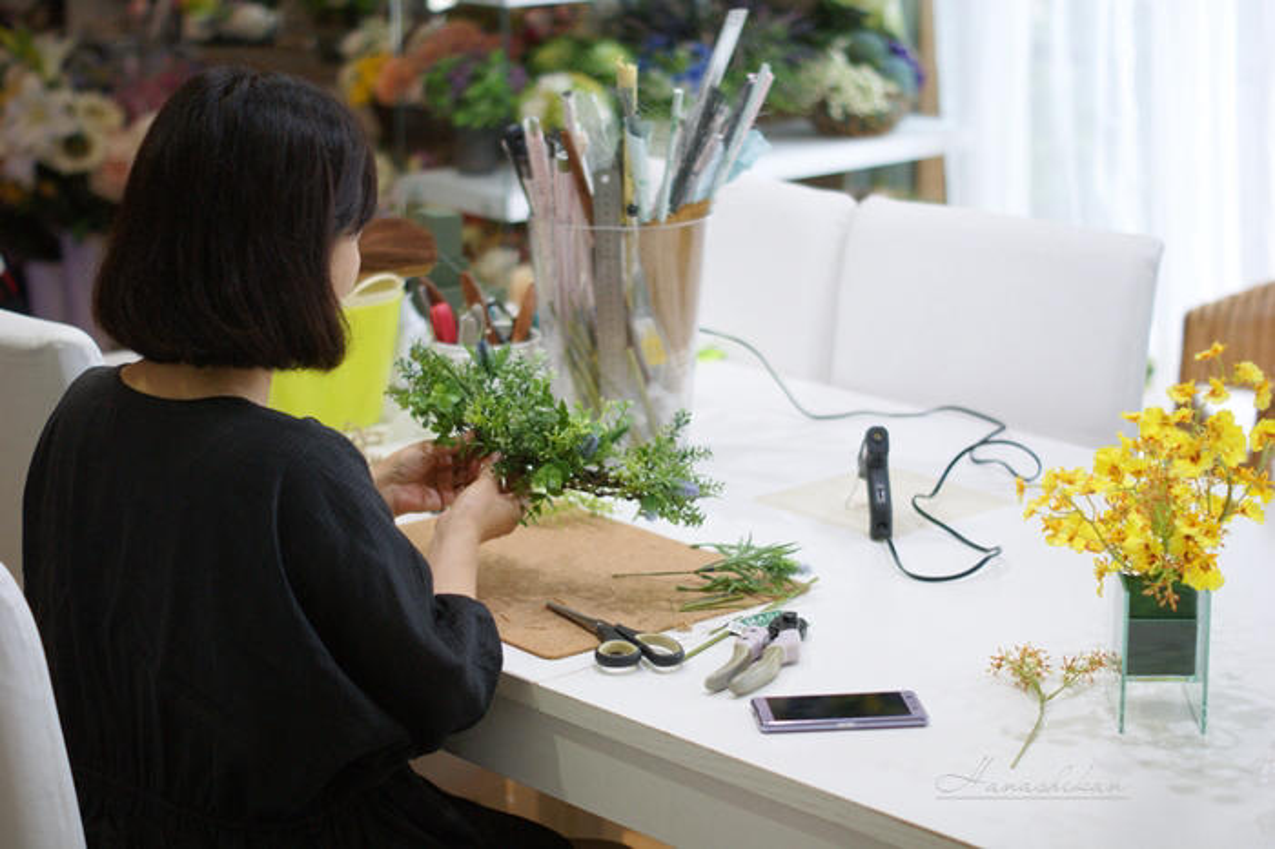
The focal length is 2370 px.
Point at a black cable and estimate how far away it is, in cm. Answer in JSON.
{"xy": [940, 478], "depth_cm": 255.0}
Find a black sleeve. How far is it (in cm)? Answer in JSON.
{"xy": [381, 600], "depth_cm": 190.6}
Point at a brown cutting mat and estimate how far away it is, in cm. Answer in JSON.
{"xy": [578, 580], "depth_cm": 224.2}
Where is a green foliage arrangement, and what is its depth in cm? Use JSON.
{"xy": [550, 434], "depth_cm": 219.0}
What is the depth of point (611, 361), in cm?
254.8
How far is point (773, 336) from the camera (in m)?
3.200
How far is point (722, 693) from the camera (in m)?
2.020
